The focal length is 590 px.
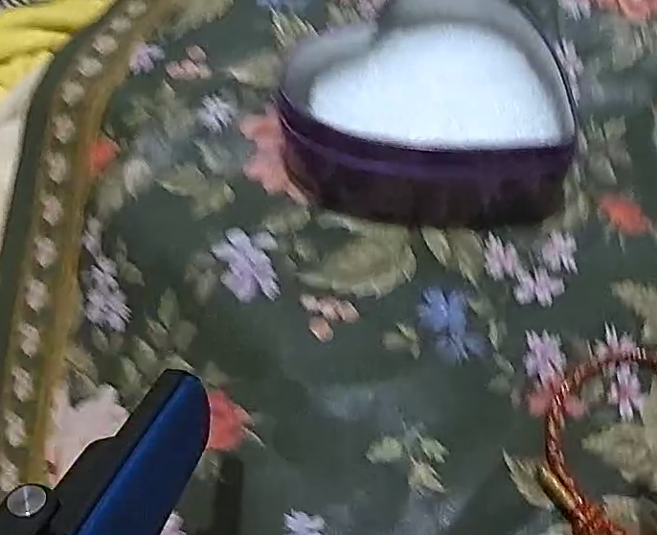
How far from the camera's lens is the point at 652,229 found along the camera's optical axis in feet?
0.577

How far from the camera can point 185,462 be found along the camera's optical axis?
0.107 metres

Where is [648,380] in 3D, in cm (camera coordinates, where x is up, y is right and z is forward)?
(-3.4, 8.9, 14.7)

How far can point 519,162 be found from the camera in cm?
16.3

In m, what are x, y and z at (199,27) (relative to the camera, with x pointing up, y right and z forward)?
(0.106, -0.062, 0.248)

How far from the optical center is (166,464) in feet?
0.325

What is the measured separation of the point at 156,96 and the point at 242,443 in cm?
14.5

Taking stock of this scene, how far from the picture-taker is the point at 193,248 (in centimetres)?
18.4

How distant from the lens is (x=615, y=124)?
204 mm

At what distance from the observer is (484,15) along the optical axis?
0.671 ft

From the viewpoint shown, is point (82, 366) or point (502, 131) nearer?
point (502, 131)

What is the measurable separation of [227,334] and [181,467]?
0.206 ft

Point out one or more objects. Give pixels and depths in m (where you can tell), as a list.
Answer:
- braided red-and-gold bracelet (625,462)
- purple heart-shaped tin (429,117): 0.179 m

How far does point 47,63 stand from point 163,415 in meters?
0.237

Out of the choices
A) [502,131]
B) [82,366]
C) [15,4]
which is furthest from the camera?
[15,4]

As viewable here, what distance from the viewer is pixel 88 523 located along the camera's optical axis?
0.075 m

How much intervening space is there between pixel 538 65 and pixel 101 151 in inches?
6.64

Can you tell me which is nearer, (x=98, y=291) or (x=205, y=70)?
(x=98, y=291)
